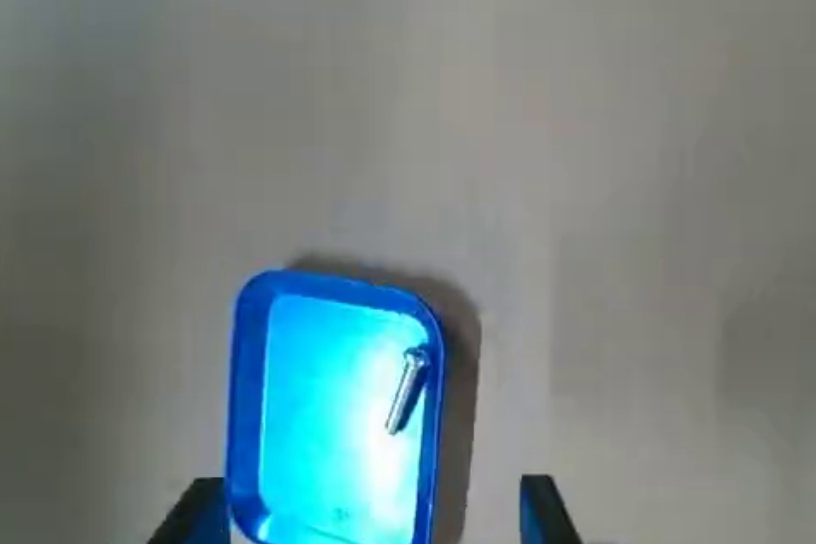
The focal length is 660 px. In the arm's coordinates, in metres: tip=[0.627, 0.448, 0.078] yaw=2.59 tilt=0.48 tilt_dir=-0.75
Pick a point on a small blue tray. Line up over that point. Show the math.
Small blue tray: pixel (313, 430)
Spot straight below the gripper: (493, 415)
Offset right in the image ≈ -0.069 m
Offset up in the image ≈ -0.012 m
Image right, in the arm's axes = (cos(yaw), sin(yaw)) = (cos(2.59), sin(2.59)) = (-0.852, 0.524)
Image up, in the arm's axes = (-sin(yaw), cos(yaw)) = (-0.524, -0.852)
Move = offset right × image right + offset up × image up = -0.069 × (-0.852, 0.524) + (-0.012) × (-0.524, -0.852) = (0.065, -0.026) m
New position = tip + move = (0.627, 0.448) + (0.065, -0.026) = (0.692, 0.422) m
Length of the move = √(0.065² + (-0.026)²) = 0.070 m
Lined up already (within 0.02 m)? 0.070 ≥ 0.02, so no
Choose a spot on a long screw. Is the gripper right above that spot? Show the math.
Long screw: pixel (408, 390)
Spot straight below the gripper: (493, 415)
Offset right in the image ≈ -0.026 m
Offset up in the image ≈ 0.008 m
Image right, in the arm's axes = (cos(yaw), sin(yaw)) = (cos(2.59), sin(2.59)) = (-0.852, 0.524)
Image up, in the arm's axes = (-sin(yaw), cos(yaw)) = (-0.524, -0.852)
Move = offset right × image right + offset up × image up = -0.026 × (-0.852, 0.524) + 0.008 × (-0.524, -0.852) = (0.018, -0.020) m
New position = tip + move = (0.627, 0.448) + (0.018, -0.020) = (0.645, 0.428) m
Length of the move = √(0.018² + (-0.020)²) = 0.027 m
Lined up (within 0.02 m)? 0.027 ≥ 0.02, so no
